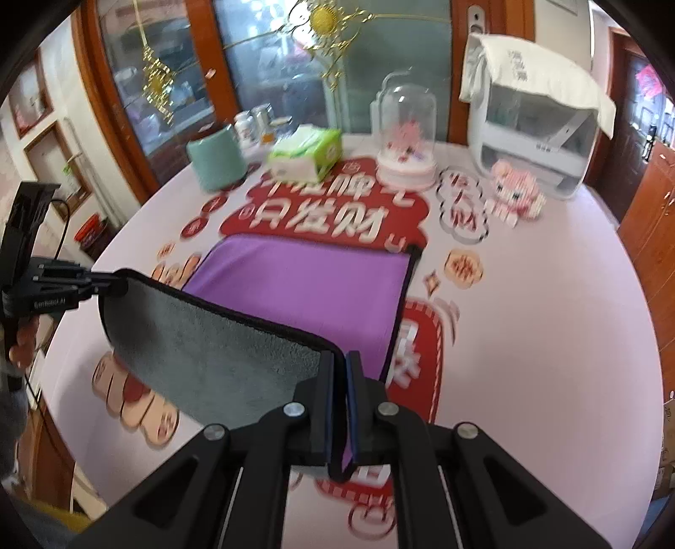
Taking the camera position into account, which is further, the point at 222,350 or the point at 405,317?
the point at 405,317

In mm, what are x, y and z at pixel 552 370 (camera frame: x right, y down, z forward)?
(231, 87, 197)

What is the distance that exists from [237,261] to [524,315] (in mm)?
370

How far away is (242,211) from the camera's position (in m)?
0.411

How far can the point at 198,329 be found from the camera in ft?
0.508

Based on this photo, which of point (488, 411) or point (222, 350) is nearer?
point (222, 350)

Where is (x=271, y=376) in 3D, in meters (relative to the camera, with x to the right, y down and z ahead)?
(-0.035, 0.045, 0.128)

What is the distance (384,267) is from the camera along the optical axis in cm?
29.4

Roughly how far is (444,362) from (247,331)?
0.183m

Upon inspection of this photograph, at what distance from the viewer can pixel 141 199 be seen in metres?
1.017

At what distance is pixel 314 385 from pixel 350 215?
313mm

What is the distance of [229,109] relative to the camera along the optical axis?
59.2 centimetres

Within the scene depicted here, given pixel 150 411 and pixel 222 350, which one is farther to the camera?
pixel 150 411

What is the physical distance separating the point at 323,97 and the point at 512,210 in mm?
554

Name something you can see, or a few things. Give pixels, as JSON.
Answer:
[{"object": "glass dome", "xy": [407, 127]}, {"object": "white appliance", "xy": [534, 123]}]

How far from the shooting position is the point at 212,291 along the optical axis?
306 millimetres

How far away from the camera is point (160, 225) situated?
0.440 m

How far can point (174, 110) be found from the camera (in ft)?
2.200
